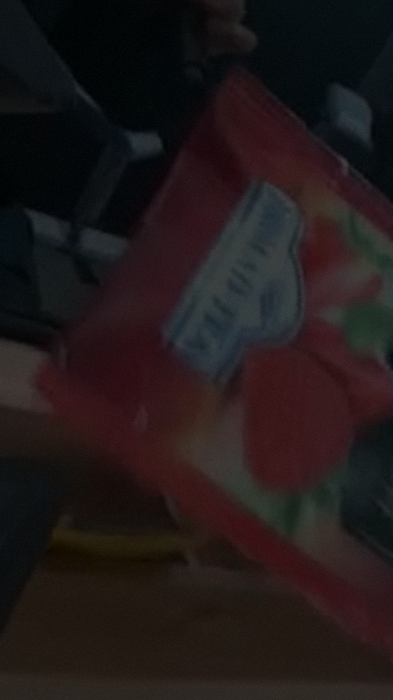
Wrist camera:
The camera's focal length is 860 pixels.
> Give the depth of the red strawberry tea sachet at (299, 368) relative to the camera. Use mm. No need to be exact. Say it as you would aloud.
One hundred forty-three millimetres.
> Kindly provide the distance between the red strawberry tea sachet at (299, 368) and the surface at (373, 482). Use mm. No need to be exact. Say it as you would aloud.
Twenty-two millimetres.
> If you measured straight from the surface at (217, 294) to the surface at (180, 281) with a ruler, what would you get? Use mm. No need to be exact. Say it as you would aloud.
Seven millimetres.
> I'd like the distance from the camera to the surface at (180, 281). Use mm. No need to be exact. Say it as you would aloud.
One hundred thirty-six millimetres.
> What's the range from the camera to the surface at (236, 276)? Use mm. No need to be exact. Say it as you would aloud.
One hundred forty millimetres.
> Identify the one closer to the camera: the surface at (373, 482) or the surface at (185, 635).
The surface at (373, 482).
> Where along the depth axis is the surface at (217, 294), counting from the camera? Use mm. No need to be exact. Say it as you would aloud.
One hundred thirty-eight millimetres.
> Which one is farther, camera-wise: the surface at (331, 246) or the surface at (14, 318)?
The surface at (14, 318).
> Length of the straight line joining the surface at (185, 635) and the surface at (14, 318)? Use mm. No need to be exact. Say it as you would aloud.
Two hundred four millimetres.
